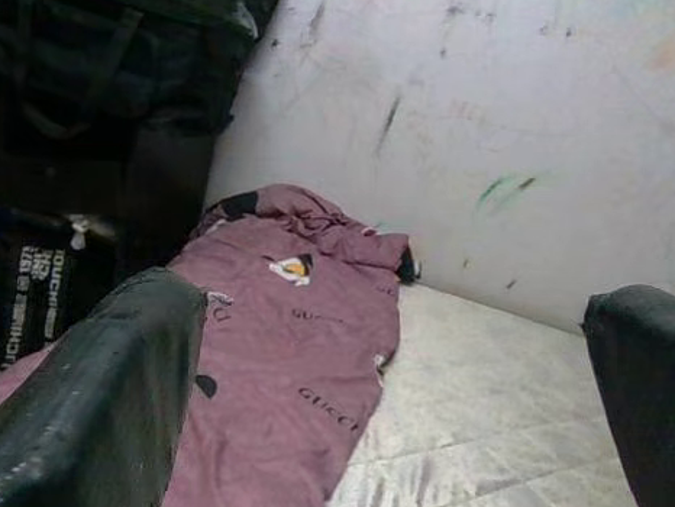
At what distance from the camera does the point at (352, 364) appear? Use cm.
88.8
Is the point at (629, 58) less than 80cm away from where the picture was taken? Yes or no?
No.
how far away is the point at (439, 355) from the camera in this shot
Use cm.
104.7
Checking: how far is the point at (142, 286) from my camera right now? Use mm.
87
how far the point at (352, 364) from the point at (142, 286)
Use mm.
820
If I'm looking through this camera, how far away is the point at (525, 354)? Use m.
1.151
